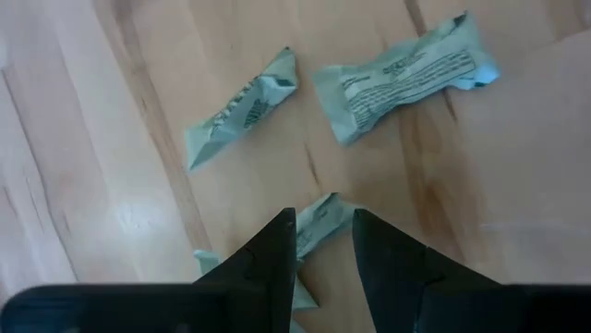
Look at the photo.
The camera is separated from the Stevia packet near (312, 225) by 11.9 centimeters.
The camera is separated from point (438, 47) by 9.4 centimeters.
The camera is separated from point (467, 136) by 10.1 centimeters.
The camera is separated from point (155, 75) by 14.4 centimeters.
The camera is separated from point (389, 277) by 7.3 centimeters.
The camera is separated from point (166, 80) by 14.2 centimeters.
